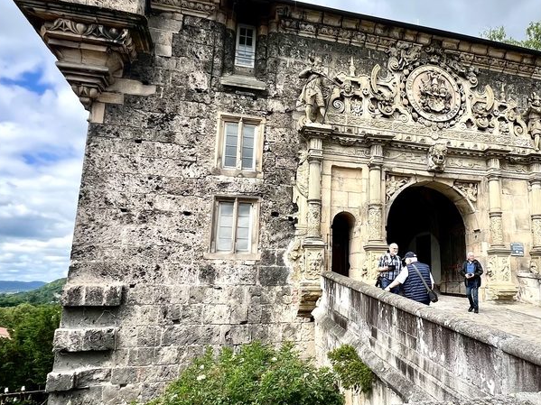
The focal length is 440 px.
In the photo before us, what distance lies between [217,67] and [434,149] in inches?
215

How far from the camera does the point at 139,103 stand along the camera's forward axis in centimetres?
1007

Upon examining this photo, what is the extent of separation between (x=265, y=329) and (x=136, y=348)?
2.42 meters

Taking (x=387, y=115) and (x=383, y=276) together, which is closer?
(x=383, y=276)

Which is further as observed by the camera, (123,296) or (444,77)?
(444,77)

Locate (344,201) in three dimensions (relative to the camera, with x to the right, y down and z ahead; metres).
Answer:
(1.74, -0.02, 10.10)

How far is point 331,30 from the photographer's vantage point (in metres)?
10.9

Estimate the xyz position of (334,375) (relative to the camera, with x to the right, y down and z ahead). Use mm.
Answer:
(1039, 2749, 6944)

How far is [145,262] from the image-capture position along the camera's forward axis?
31.2 ft

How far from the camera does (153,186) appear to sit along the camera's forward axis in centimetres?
977

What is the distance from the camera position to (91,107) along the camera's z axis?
9.92 metres

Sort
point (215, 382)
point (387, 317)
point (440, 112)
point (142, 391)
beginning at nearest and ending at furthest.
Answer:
1. point (387, 317)
2. point (215, 382)
3. point (142, 391)
4. point (440, 112)

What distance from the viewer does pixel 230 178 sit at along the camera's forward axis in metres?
10.0

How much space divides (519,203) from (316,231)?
5565 millimetres

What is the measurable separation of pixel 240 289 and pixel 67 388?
3.37m

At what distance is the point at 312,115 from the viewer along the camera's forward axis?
33.2ft

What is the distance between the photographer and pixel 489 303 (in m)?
10.0

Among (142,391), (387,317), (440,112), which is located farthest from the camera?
(440,112)

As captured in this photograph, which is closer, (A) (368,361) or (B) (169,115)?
(A) (368,361)

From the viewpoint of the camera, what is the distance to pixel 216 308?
9498 mm

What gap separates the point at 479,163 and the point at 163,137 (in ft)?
24.9

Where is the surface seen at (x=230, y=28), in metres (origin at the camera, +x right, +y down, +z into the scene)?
(-0.85, -4.13, 10.88)

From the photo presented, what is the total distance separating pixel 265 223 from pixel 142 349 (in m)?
3.37
